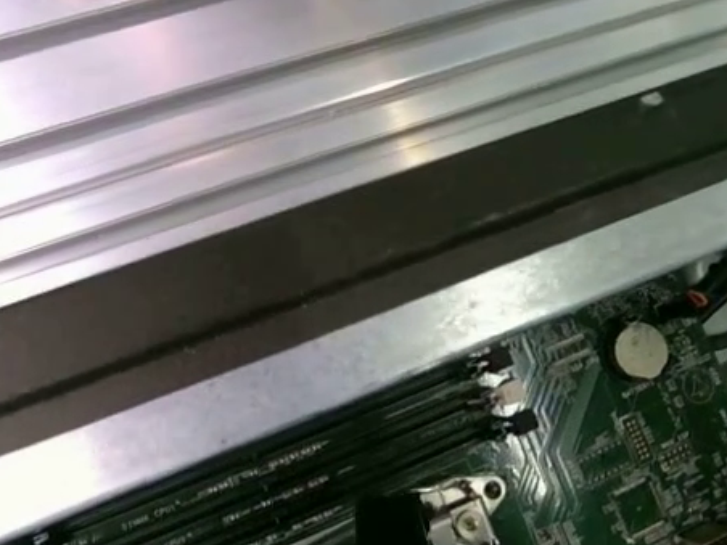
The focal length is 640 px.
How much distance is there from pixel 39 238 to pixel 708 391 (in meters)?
0.240

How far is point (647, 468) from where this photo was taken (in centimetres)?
22.0

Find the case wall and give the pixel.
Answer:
(320, 362)

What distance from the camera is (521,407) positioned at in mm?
202

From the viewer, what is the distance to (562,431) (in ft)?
0.711

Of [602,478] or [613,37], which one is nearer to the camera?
[602,478]

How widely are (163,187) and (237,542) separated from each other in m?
0.121

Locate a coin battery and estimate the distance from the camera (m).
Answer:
[637, 348], 0.220 m

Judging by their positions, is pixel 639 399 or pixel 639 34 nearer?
pixel 639 399

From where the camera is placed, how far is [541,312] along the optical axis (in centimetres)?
13.4

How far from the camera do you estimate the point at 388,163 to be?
0.235 meters

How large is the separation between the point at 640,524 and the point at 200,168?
19.6 centimetres

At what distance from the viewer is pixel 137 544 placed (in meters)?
0.188

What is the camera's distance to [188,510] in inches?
7.55

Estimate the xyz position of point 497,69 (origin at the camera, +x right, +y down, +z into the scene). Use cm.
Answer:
(5.3, -8.0, 25.3)

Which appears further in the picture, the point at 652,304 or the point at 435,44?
the point at 435,44

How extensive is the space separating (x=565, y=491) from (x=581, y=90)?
0.152 metres

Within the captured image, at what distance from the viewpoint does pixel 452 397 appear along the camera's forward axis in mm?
209

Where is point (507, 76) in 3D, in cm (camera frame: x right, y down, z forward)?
(5.7, -7.7, 25.2)
